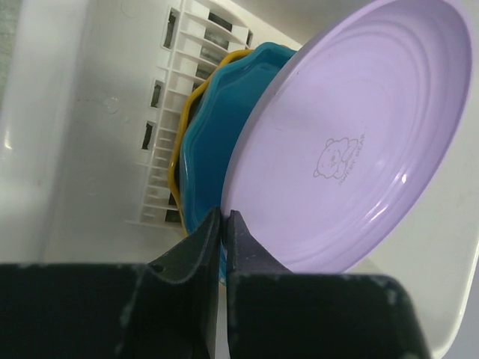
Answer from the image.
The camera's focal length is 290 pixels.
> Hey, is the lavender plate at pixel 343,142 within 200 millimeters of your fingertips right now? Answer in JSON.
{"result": true}
